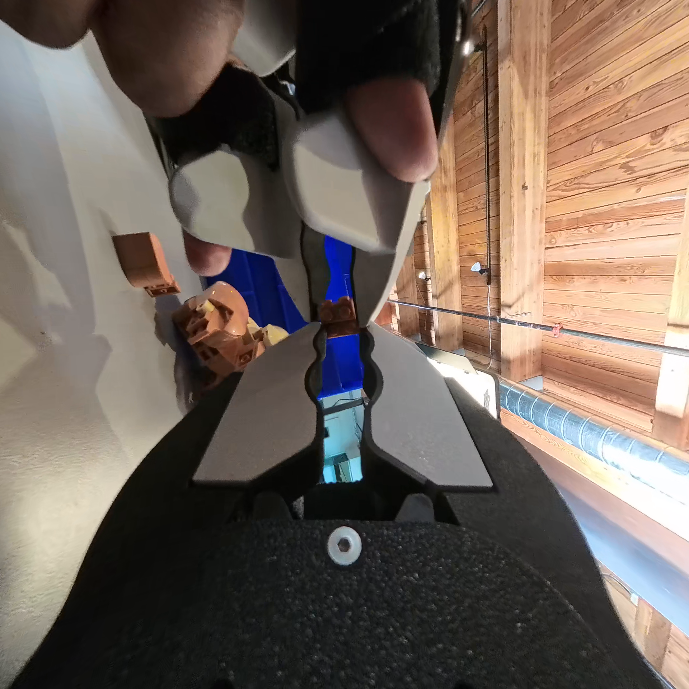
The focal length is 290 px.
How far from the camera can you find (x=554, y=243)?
2580mm

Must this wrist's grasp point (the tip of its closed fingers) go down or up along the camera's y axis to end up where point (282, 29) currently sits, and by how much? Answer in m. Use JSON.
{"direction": "up", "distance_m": 0.072}

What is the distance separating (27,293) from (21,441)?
0.041 metres

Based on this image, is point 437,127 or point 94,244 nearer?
point 437,127

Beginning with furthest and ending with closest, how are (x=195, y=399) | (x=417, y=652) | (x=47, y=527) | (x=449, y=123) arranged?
1. (x=449, y=123)
2. (x=195, y=399)
3. (x=47, y=527)
4. (x=417, y=652)

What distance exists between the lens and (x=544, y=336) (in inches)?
113.47

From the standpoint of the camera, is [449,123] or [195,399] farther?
[449,123]

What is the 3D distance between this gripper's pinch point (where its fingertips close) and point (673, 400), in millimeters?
2550

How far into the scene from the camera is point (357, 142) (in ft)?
0.254

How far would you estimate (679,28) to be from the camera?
64.24 inches

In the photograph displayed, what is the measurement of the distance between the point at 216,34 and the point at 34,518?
11.7cm

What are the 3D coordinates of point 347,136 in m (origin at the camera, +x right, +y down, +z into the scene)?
(0.001, -0.054, 0.075)

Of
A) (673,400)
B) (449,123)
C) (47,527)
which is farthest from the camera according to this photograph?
(449,123)

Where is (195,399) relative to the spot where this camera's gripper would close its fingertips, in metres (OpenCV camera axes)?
(-0.104, 0.047, 0.058)

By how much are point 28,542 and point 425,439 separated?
0.312 ft

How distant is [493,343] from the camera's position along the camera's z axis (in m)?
3.601

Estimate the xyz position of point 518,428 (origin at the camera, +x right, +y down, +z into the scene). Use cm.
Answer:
(163.1, 78.8, 270.6)

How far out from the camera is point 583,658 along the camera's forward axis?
3.9 centimetres

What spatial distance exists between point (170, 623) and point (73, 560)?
6.1 cm

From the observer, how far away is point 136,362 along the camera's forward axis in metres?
0.132

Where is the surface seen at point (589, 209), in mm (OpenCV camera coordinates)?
(1920, -1058, 2269)

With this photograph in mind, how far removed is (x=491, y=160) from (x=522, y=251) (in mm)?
1167

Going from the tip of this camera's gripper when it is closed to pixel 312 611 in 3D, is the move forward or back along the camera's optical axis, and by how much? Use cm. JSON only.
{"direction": "back", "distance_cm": 10.2}

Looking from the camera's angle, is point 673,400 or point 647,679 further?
point 673,400

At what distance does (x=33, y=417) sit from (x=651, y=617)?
151.78 inches

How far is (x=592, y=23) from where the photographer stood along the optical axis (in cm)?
200.1

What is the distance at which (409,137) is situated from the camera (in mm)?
73
